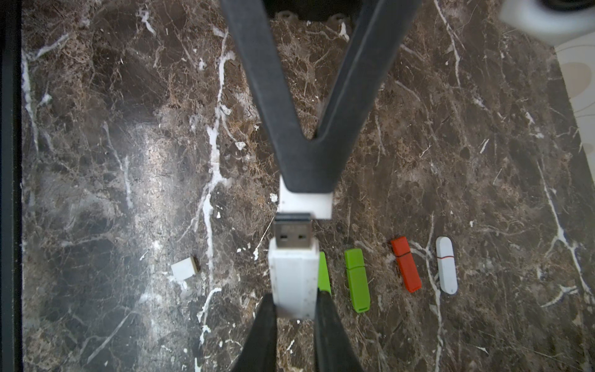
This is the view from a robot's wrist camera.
- does the red drive near (406, 263) sit further than 10 cm away from the lens
1: No
2: Yes
- 2
- How far back from the lens is pixel (386, 125)?
1: 26 cm
2: 13 cm
3: 51 cm
4: 7 cm
- 1
- How far away from the viewer does the white usb drive near (293, 276) sit?
1: 8 cm
2: 2 cm
3: 5 cm
4: 3 cm
- 1
- What's the front-to-back distance from the small loose white cap near (183, 268) to pixel (459, 98), relative to the camera?
1: 10 cm
2: 1 cm
3: 2 cm
4: 5 cm
- 1
- Find the real distance, not the image one, between the small loose white cap near (183, 268) and the red drive near (406, 263).
1: 67 cm
2: 39 cm
3: 113 cm
4: 23 cm
- 4
